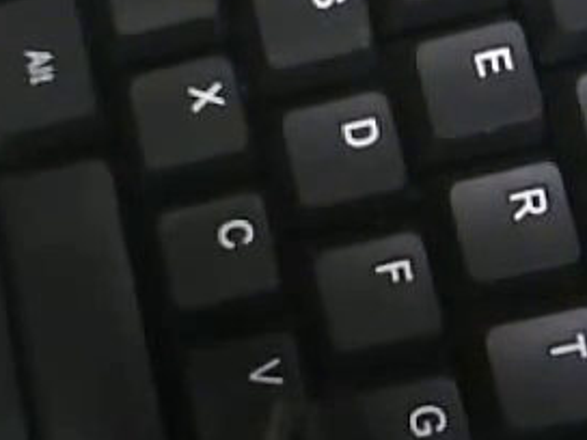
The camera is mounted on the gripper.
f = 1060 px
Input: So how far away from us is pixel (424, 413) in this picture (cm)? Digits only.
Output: 13.4
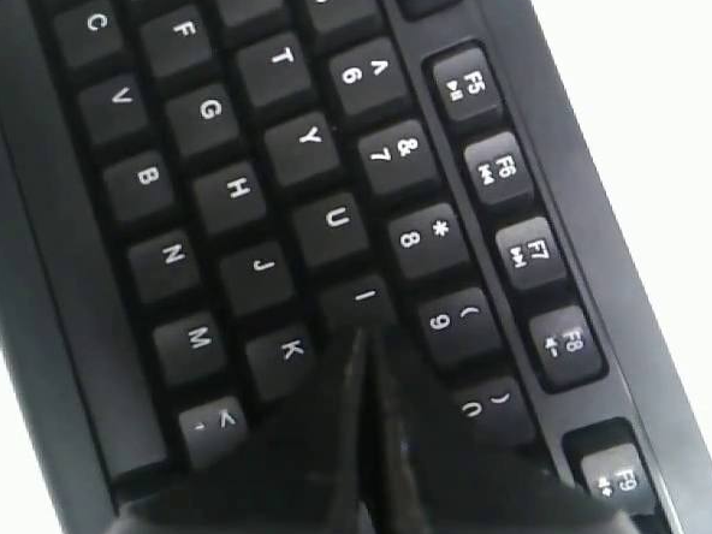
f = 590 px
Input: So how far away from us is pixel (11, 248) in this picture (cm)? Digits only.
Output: 14.3
